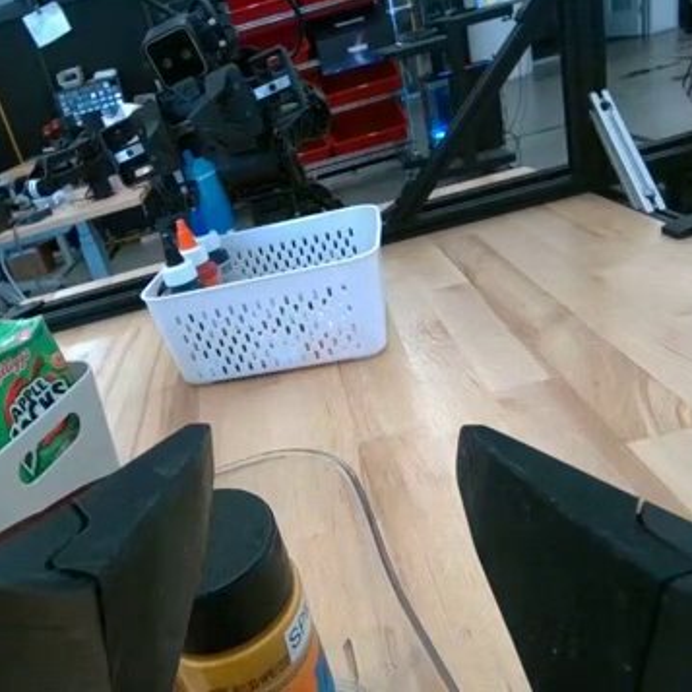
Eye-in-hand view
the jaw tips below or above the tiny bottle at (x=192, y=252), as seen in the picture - Below.
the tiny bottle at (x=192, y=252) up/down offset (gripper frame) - 50 mm down.
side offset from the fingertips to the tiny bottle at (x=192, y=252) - 88 mm left.
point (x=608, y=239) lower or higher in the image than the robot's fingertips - Higher.
